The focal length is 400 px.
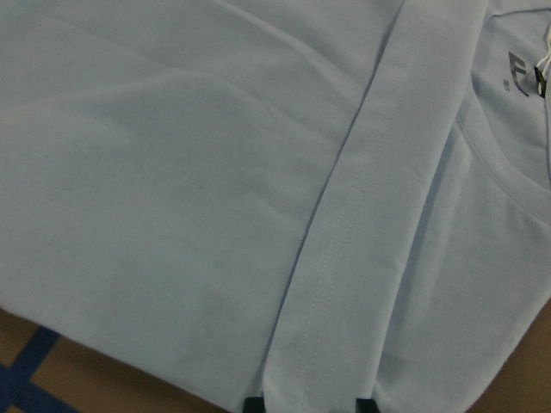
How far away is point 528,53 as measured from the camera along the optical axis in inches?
10.29

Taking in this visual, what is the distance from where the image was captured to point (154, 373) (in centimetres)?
16.6

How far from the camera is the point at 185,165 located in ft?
0.661

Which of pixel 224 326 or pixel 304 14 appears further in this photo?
pixel 304 14

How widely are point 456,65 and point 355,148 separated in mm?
94

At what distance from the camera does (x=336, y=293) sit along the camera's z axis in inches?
7.30

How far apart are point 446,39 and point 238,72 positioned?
0.137m

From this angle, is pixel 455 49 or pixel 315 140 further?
pixel 455 49

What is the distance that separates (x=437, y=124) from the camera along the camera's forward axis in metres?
0.231

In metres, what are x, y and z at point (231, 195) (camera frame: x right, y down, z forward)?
(-0.023, -0.005, 0.199)

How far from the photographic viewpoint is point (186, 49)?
8.92 inches

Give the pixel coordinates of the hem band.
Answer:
[370,188]

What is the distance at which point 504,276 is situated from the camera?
203 millimetres

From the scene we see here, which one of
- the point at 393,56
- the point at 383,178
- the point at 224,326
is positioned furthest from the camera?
the point at 393,56

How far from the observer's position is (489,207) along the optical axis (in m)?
0.217

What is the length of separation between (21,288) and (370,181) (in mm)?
172

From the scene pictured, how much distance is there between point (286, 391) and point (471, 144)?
0.169 meters

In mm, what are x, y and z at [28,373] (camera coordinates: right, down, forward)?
(-101, 69, 161)
